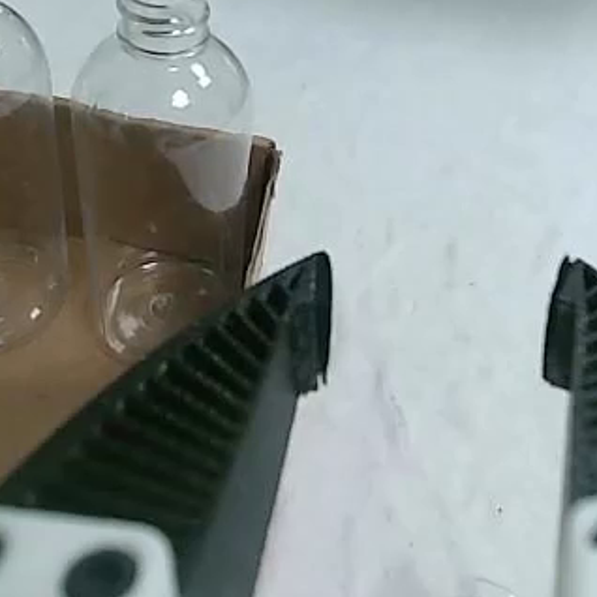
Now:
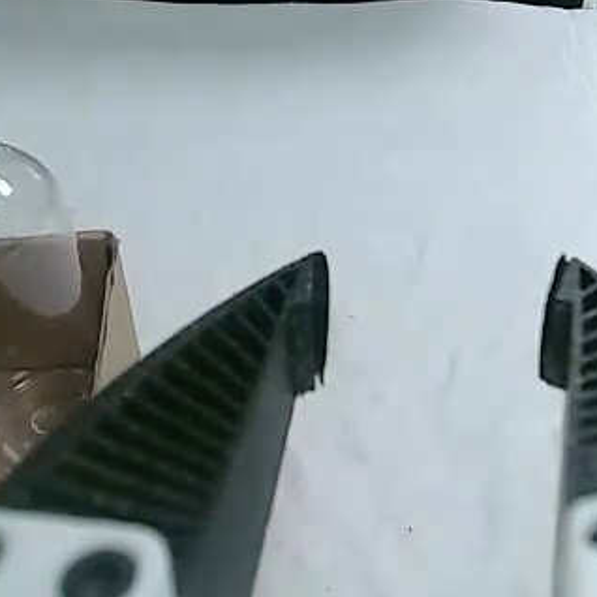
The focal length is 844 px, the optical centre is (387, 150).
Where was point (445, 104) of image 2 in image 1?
[592, 95]
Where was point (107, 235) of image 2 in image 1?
[271, 145]
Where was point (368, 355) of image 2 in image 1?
[478, 326]
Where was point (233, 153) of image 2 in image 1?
[375, 90]
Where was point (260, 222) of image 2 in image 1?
[391, 166]
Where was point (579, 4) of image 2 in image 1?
out of view
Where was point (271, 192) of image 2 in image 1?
[406, 139]
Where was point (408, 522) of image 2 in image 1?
[493, 501]
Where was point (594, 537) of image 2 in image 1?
on the gripper
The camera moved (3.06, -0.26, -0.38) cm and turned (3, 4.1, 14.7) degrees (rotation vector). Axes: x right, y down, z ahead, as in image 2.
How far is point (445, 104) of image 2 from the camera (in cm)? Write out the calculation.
In image 1: (592, 95)
Lens distortion: small
With the camera's turn undone = (592, 95) rotated by (-3, -4.1, -14.7) degrees = (514, 98)
Shift in x = 514 − 445 = 69 px
Pixels from centre = 514 − 387 = 127 px
Depth = (focal length × move right − pixels from centre × move ahead) / shift = (844 × 3.06 − 127 × (-0.38)) / 69 = (2582.64 − (-48.26)) / 69 = 2630.9 / 69 = 38.1 cm
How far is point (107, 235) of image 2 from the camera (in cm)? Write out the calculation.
In image 1: (271, 145)
Lens distortion: small
With the camera's turn undone = (271, 145) rotated by (-3, -4.1, -14.7) degrees = (217, 227)
Shift in x = 217 − 107 = 110 px
Pixels from centre = 217 − 387 = -170 px
Depth = (focal length × move right − pixels from centre × move ahead) / shift = (844 × 3.06 − (-170) × (-0.38)) / 110 = (2582.64 − 64.6) / 110 = 2518.04 / 110 = 22.9 cm
